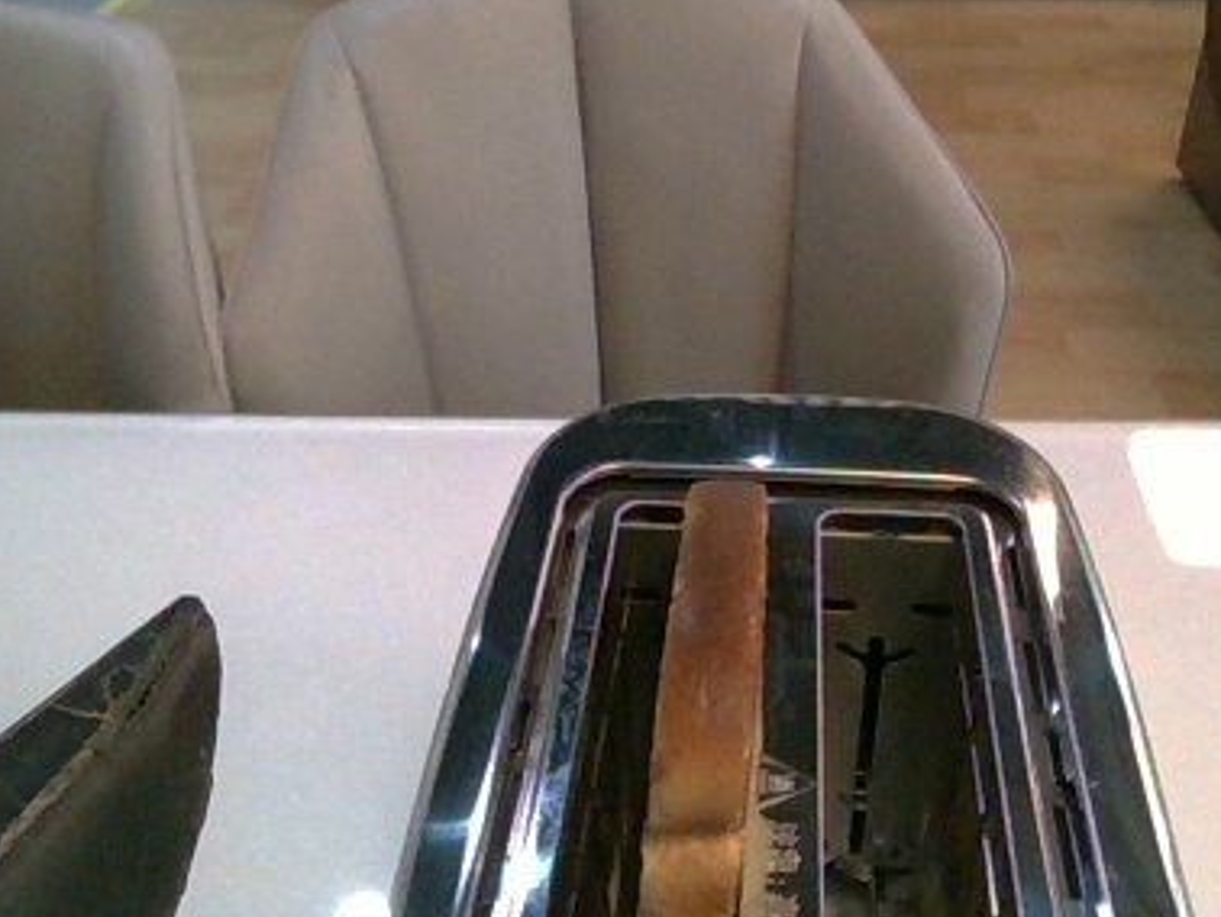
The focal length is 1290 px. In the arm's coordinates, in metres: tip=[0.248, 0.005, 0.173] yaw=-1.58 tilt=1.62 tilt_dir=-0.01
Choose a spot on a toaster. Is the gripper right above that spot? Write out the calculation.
Toaster: at (789, 511)
Going straight down, the gripper lands: below the picture
Gap right in the picture: about 0.026 m
Gap up in the picture: about 0.207 m
Picture right, in the arm's axes = (cos(yaw), sin(yaw)) = (cos(-1.58), sin(-1.58)) = (-0.009, -1.000)
Picture up, in the arm's axes = (-sin(yaw), cos(yaw)) = (1.000, -0.009)
Move = gap right * picture right + gap up * picture up = 0.026 * (-0.009, -1.000) + 0.207 * (1.000, -0.009) = (0.207, -0.028) m
Target = tip + move = (0.248, 0.005) + (0.207, -0.028) = (0.455, -0.023) m
Length of the move = sqrt(0.207^2 + (-0.028)^2) = 0.209 m
Lined up (within 0.02 m)? 0.209 >= 0.02, so no
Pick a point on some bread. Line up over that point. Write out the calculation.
Bread: at (696, 737)
Going straight down, the gripper lands: below the picture
Gap right in the picture: about -0.002 m
Gap up in the picture: about 0.102 m
Picture right, in the arm's axes = (cos(yaw), sin(yaw)) = (cos(-1.58), sin(-1.58)) = (-0.009, -1.000)
Picture up, in the arm's axes = (-sin(yaw), cos(yaw)) = (1.000, -0.009)
Move = gap right * picture right + gap up * picture up = -0.002 * (-0.009, -1.000) + 0.102 * (1.000, -0.009) = (0.102, 0.001) m
Target = tip + move = (0.248, 0.005) + (0.102, 0.001) = (0.350, 0.006) m
Length of the move = sqrt(0.102^2 + 0.001^2) = 0.102 m
Already lined up (within 0.02 m)? 0.102 >= 0.02, so no
